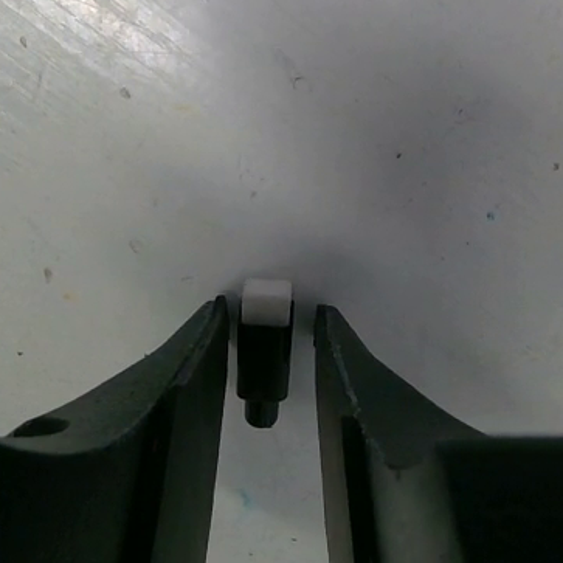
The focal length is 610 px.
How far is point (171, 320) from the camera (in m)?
0.153
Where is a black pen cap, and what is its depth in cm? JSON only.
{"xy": [264, 357], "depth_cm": 14.5}
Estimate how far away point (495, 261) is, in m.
0.143
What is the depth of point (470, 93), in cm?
12.5
